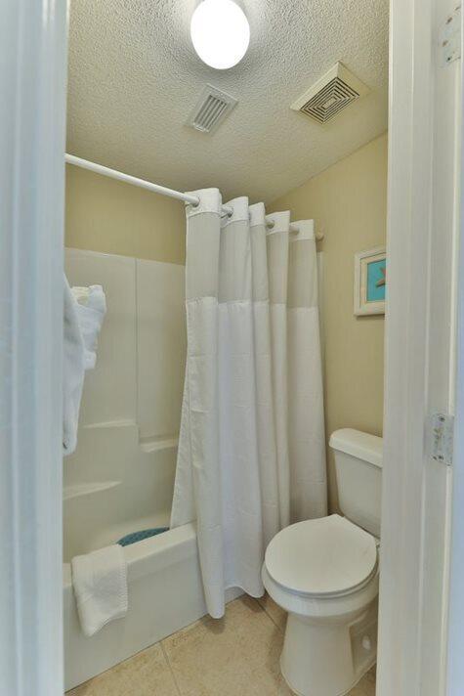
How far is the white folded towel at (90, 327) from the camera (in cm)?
72.9
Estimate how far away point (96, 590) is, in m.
1.029
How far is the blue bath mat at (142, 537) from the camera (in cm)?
155.6
